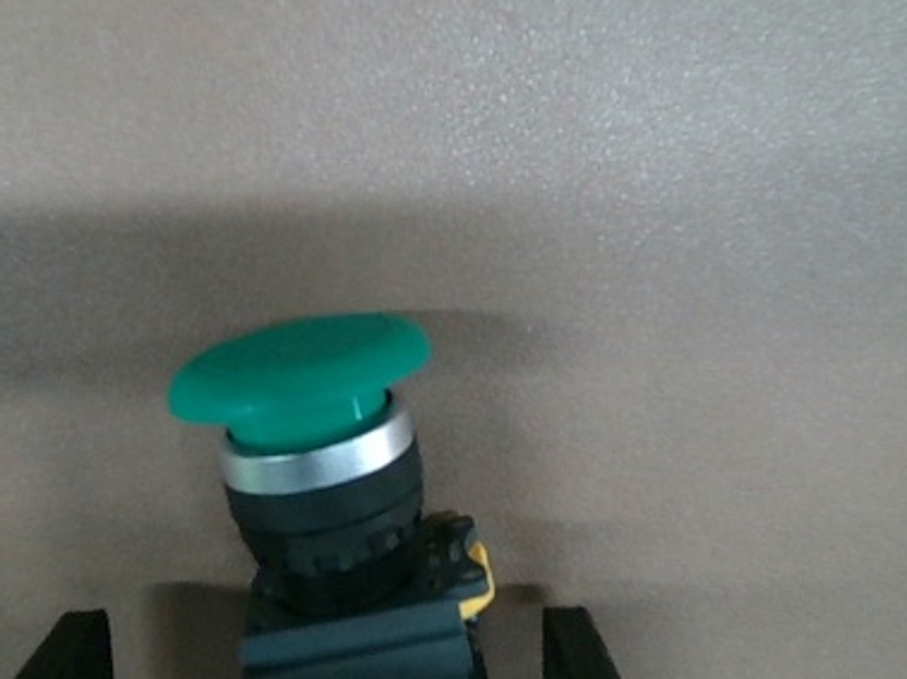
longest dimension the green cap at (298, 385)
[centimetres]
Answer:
3.8
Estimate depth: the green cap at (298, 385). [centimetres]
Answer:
12.9
